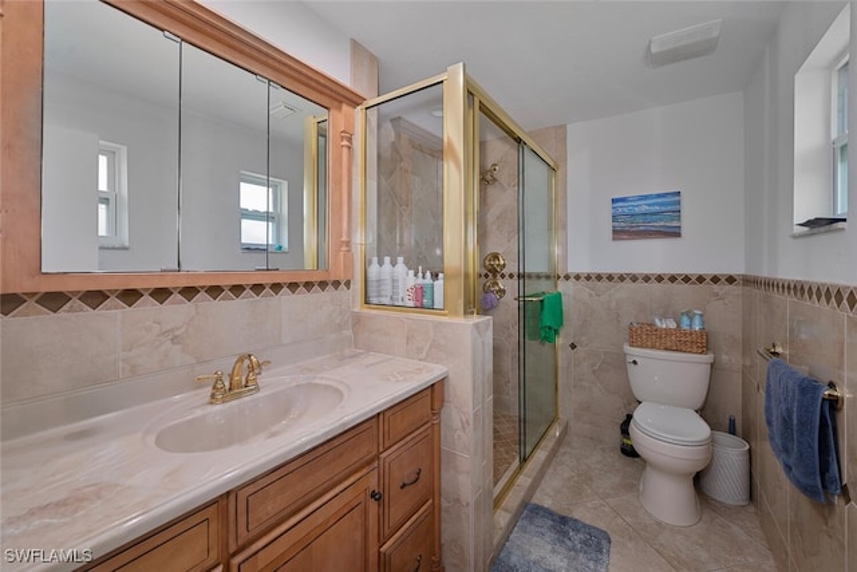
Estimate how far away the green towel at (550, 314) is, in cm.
238.7
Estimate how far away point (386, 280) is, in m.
1.63
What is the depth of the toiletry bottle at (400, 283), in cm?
160.8
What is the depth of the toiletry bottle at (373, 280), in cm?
165.5
